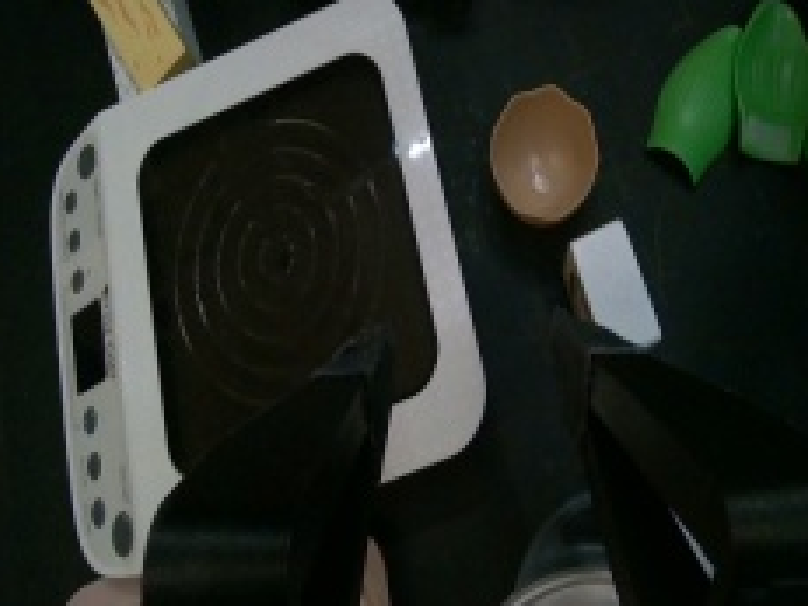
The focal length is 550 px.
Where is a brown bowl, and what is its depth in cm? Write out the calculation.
Position in the image: (547, 155)
Edge pixels: (491, 155), (596, 155)
Size in the image = 596 - 491 = 105 px
True size: about 4.3 cm
Depth = focal length * true size / size in the image = 550 * 4.3 / 105 = 22.5 cm
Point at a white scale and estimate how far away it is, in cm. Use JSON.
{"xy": [257, 239], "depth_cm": 23.1}
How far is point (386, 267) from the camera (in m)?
0.22
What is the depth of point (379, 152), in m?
0.23
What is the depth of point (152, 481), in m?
0.22
